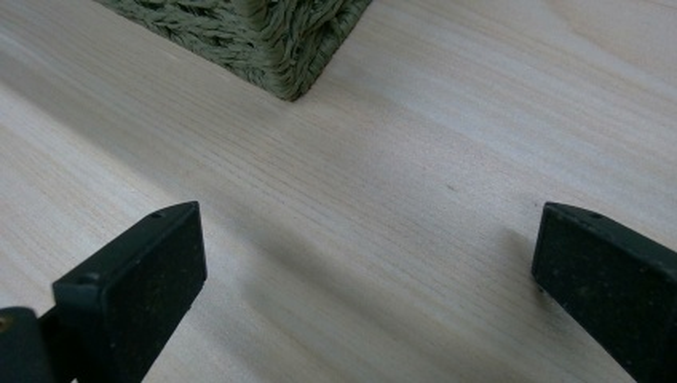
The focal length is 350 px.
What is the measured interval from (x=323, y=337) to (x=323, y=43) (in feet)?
0.319

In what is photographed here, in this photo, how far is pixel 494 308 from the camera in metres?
0.099

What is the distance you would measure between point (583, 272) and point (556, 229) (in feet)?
0.035

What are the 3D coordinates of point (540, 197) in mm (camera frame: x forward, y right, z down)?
(106, 62, 2)

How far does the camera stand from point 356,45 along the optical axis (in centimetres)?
12.9

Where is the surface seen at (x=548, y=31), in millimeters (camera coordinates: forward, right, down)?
(121, 74, -56)

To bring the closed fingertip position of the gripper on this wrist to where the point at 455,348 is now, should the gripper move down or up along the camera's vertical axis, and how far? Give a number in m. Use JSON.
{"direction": "down", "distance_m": 0.038}

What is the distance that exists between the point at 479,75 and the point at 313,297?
93 millimetres

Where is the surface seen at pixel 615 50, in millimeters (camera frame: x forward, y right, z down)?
(116, 93, -47)

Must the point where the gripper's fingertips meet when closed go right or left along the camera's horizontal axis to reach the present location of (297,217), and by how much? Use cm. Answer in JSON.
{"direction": "left", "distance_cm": 2.2}

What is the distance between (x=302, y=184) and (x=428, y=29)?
74mm

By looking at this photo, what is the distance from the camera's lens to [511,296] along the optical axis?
99 millimetres

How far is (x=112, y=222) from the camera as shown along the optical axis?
122 mm

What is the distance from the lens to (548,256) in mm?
83

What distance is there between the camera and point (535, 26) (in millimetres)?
122

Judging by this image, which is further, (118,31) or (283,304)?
(118,31)

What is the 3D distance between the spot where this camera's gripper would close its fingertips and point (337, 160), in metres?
0.020

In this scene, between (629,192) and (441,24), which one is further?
(441,24)

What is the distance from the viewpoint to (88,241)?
121 mm

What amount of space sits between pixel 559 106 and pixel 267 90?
0.326 feet

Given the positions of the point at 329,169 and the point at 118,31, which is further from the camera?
the point at 118,31

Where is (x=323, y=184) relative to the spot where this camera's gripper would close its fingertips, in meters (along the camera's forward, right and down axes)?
(0.003, -0.014, -0.009)

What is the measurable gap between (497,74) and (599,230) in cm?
6.9

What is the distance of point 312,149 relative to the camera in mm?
120

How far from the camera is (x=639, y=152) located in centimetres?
10.6
